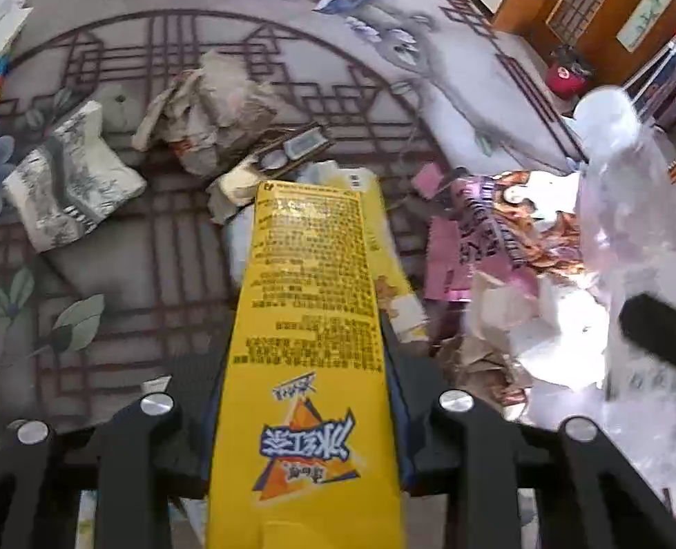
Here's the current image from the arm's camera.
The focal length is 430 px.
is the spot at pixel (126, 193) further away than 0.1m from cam Yes.
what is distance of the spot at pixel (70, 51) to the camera Approx. 0.290m.
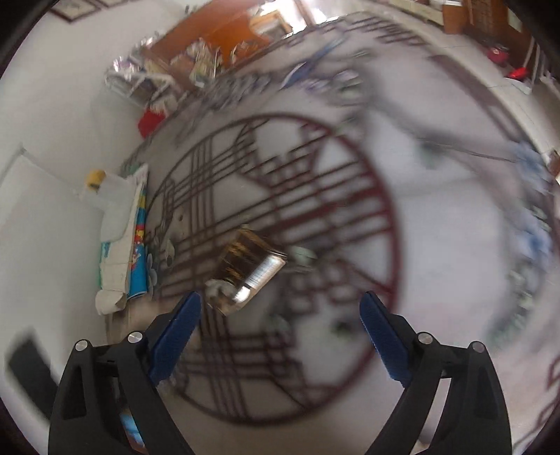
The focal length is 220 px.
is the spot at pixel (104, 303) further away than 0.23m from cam Yes.
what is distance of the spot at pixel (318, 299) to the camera Approx. 0.185m.
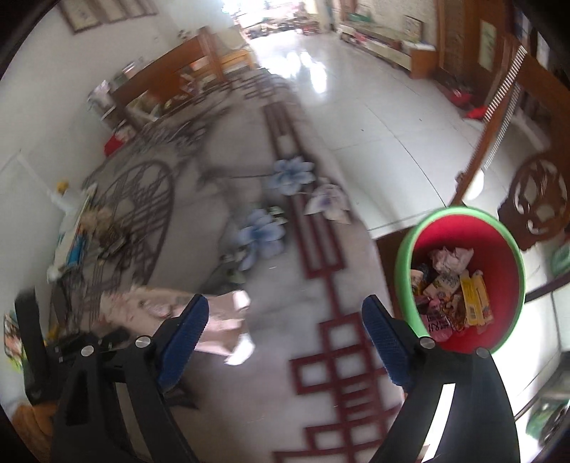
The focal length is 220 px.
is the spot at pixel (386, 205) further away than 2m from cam No.
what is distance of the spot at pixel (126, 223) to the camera Approx. 0.346m.
